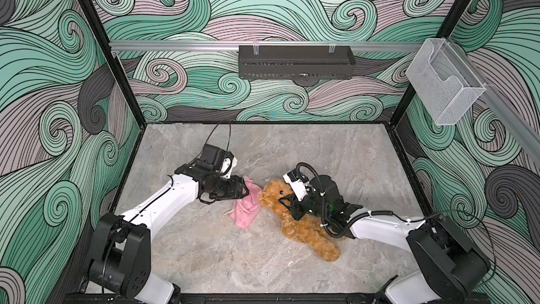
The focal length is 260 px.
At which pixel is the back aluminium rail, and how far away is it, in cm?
(328, 46), 95.2 cm
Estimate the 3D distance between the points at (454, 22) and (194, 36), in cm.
88.3
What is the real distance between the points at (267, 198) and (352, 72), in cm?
52.1
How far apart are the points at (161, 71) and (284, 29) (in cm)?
51.7
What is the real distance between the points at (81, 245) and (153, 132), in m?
0.522
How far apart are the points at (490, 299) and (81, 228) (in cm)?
125.5
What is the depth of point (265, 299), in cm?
77.9
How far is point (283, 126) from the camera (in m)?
1.224
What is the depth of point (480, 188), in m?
0.806
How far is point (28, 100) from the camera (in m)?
0.654
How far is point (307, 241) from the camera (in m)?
0.813
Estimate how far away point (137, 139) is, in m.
1.238
